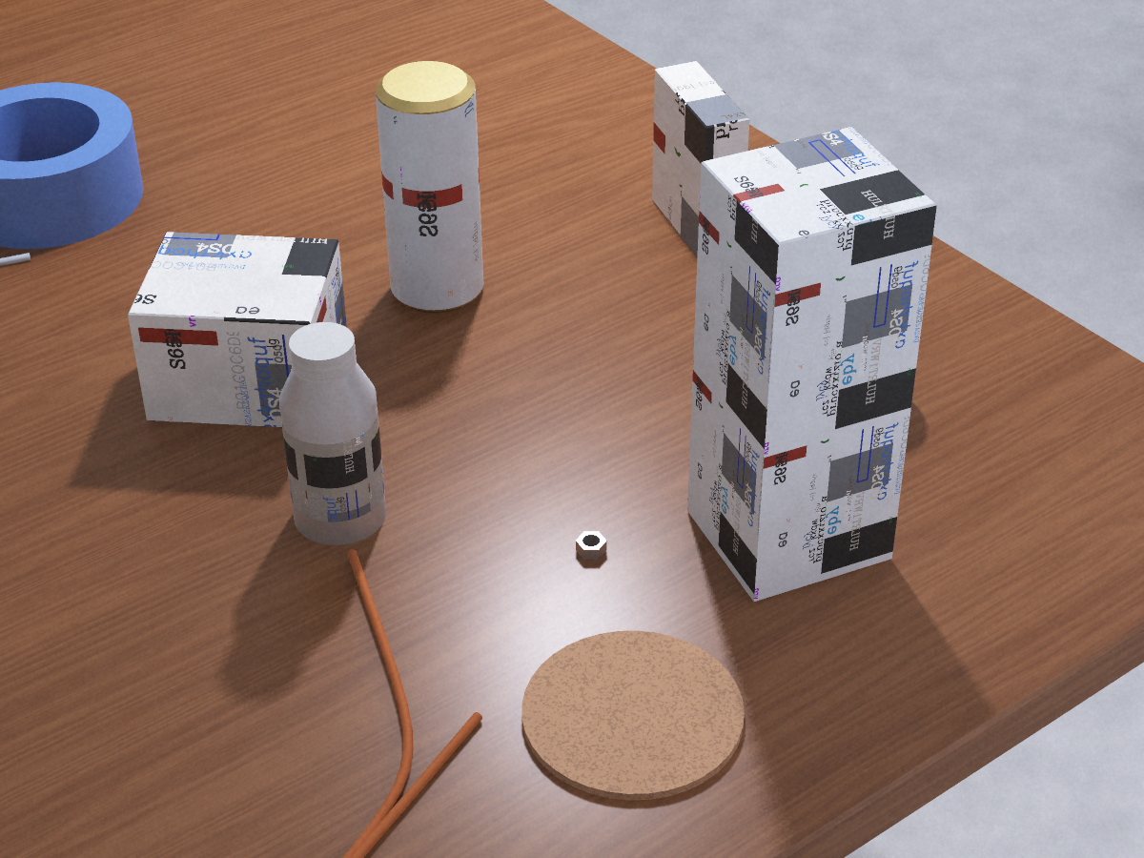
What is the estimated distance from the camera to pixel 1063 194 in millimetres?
2462

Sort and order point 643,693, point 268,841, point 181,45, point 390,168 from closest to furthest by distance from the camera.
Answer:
point 268,841, point 643,693, point 390,168, point 181,45

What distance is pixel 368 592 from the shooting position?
923 millimetres

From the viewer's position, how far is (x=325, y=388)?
2.971 ft

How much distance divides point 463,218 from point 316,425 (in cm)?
20.7

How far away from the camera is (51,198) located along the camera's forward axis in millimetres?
1144

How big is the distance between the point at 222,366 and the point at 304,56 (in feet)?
1.34

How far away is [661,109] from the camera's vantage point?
114.9 centimetres

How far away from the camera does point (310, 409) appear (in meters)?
0.91

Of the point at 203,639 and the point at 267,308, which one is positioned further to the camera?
the point at 267,308

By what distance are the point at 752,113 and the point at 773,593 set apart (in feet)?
5.84

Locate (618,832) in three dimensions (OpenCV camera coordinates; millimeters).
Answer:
(19, 167, 815)

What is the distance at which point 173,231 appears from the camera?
117.6cm

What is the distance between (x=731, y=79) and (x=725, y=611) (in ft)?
6.16

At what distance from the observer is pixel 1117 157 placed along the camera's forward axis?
2531 millimetres

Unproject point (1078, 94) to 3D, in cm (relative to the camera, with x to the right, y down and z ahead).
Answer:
(68.5, -45.2, 266.1)

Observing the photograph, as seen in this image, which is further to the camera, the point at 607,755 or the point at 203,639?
the point at 203,639

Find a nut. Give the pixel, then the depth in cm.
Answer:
[591,541], 95.2 cm
